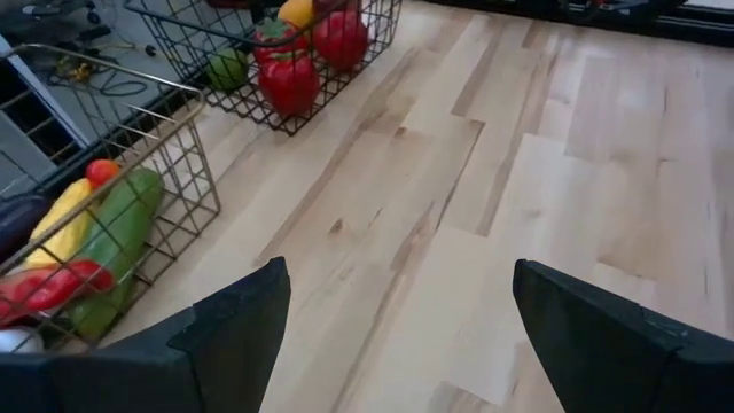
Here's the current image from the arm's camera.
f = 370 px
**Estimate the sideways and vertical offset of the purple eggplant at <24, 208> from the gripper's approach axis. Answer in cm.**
Left 31.3cm / down 5.3cm

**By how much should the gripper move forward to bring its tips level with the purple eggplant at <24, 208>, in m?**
0.205m

